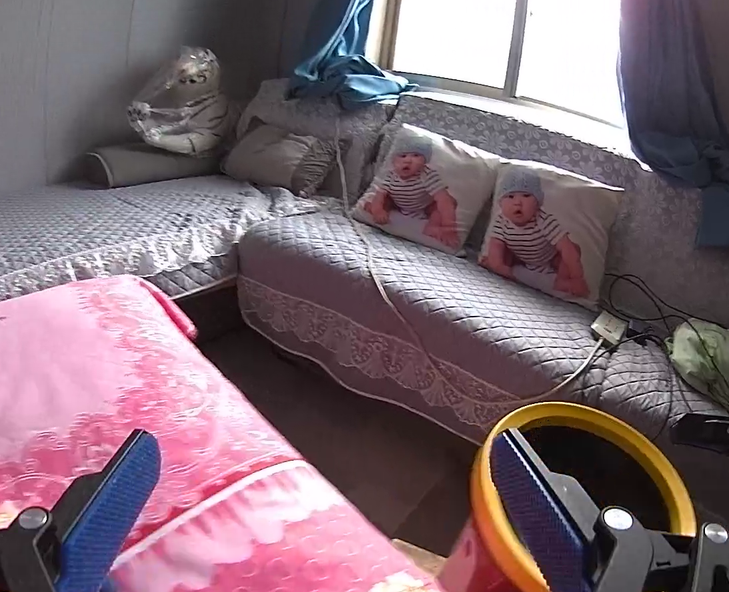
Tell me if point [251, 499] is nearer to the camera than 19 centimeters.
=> no
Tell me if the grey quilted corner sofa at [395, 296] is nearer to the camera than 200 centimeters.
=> yes
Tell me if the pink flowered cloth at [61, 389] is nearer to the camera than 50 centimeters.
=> yes
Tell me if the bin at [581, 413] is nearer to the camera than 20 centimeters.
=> no
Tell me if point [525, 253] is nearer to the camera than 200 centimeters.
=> yes
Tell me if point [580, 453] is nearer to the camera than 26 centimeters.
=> no
